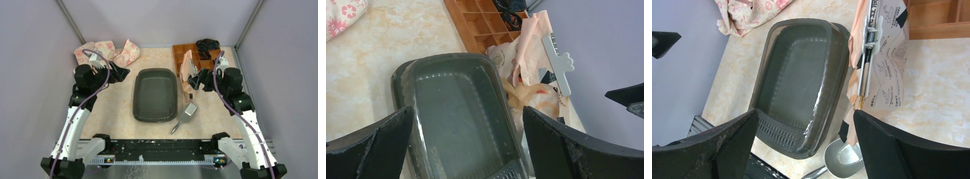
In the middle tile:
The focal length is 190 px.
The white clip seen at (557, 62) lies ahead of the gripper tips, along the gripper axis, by 24.7 centimeters.
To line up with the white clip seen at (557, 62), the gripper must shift right.
